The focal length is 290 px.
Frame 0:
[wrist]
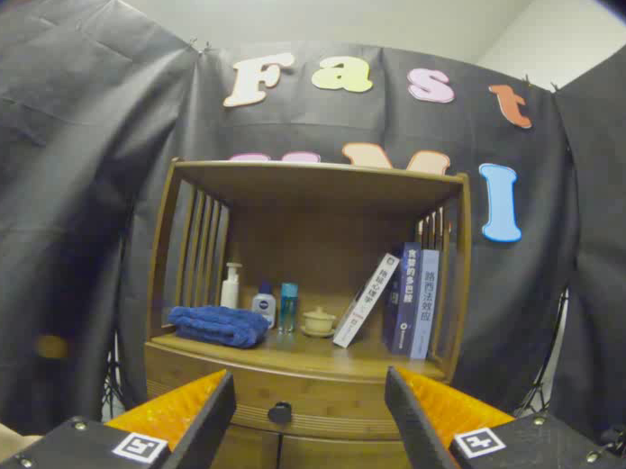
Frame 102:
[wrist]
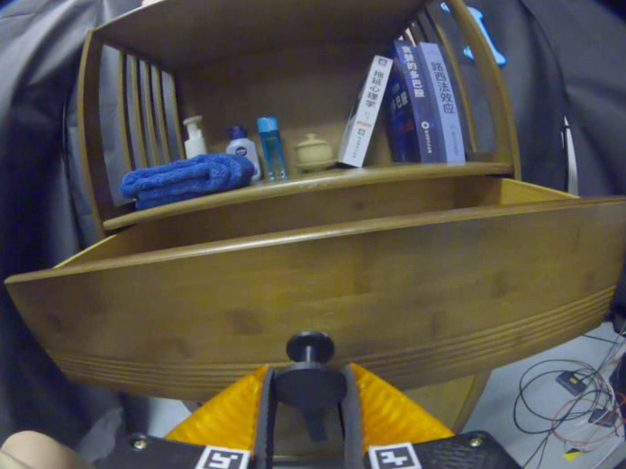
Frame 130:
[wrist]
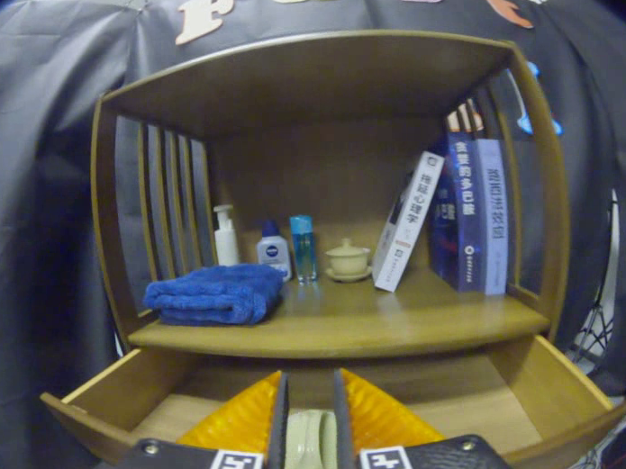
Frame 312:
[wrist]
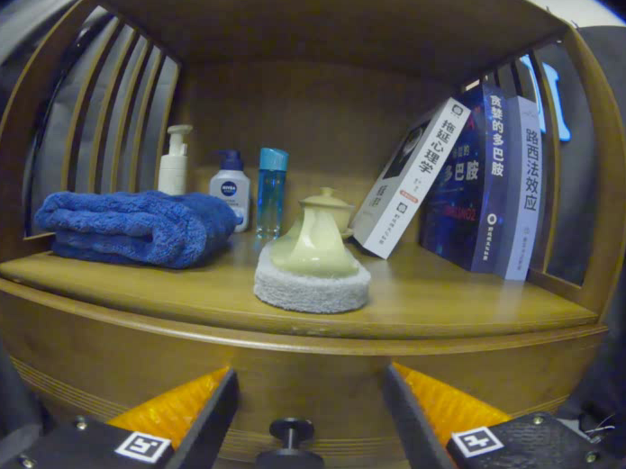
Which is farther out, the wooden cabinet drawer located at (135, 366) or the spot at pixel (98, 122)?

spot at pixel (98, 122)

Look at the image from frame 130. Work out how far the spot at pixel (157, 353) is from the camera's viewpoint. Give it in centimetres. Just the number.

34.5

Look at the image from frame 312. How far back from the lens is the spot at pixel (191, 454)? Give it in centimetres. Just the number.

6.2

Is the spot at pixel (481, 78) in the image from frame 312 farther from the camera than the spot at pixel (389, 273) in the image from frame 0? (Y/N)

N

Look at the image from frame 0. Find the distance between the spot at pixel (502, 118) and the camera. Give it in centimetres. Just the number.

93.3

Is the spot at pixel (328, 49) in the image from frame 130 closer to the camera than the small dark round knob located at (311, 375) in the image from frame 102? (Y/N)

N

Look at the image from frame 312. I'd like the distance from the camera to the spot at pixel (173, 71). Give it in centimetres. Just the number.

42.9

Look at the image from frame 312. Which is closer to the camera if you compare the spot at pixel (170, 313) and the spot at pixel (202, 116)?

spot at pixel (170, 313)

